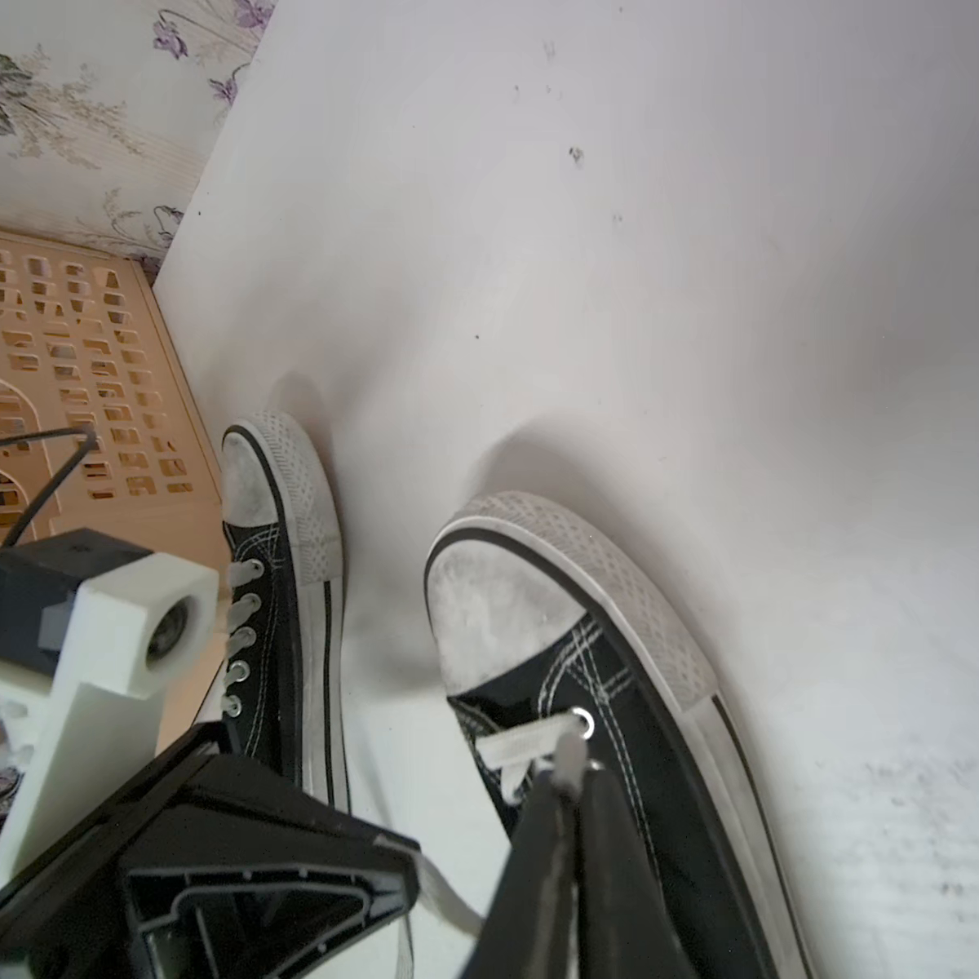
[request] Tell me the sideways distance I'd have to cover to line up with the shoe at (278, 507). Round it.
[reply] left 6 inches
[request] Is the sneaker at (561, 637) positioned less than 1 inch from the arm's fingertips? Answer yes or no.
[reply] no
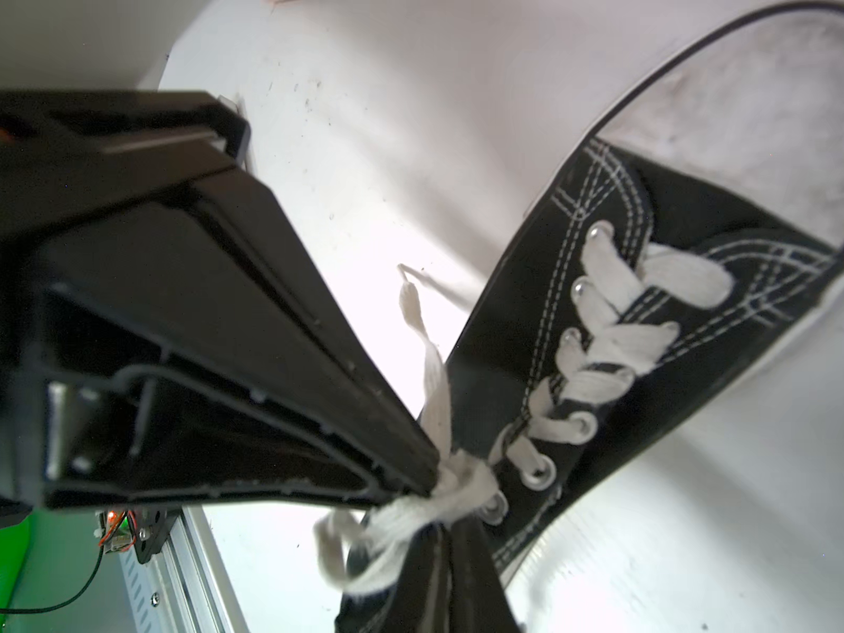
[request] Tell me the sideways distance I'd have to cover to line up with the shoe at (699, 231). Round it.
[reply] right 3 inches
